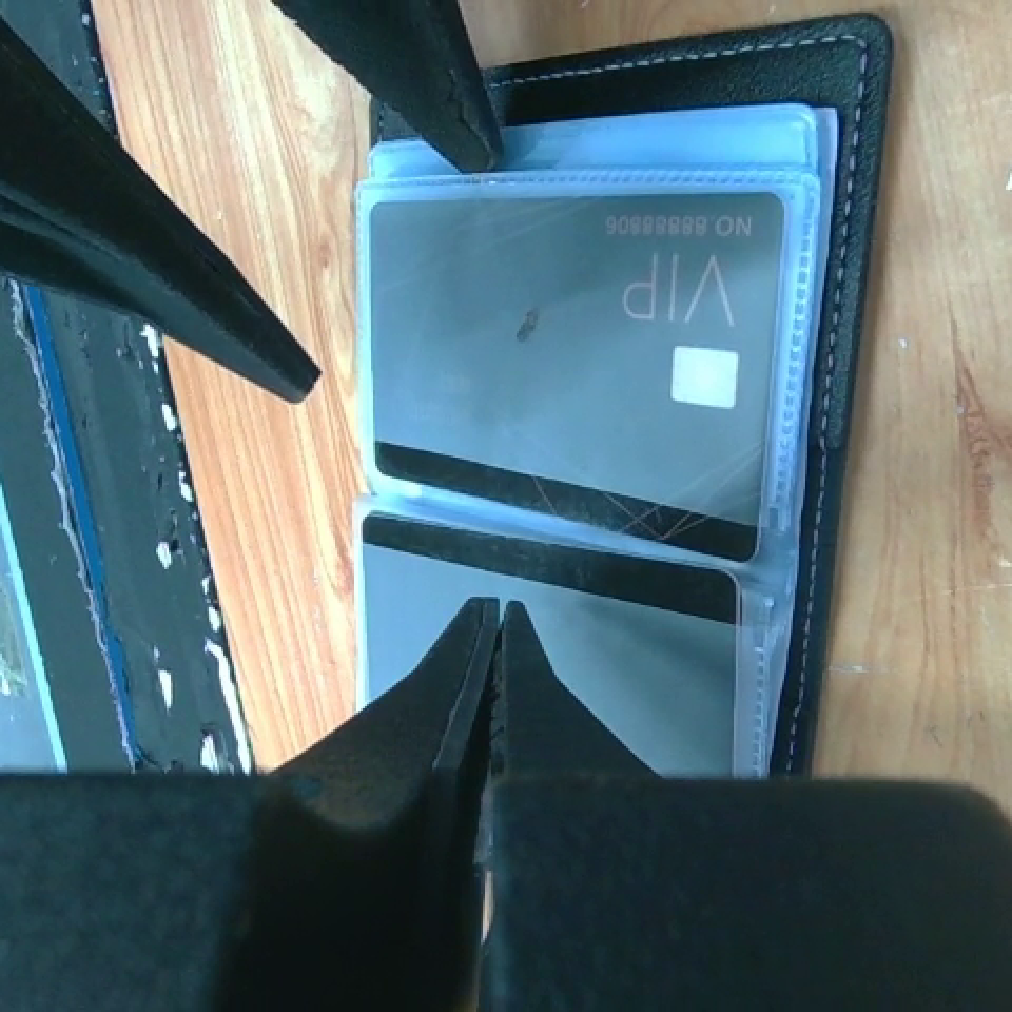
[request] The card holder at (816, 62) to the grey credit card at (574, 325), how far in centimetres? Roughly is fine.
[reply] 5
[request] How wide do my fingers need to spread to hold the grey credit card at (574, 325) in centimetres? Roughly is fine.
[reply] 5
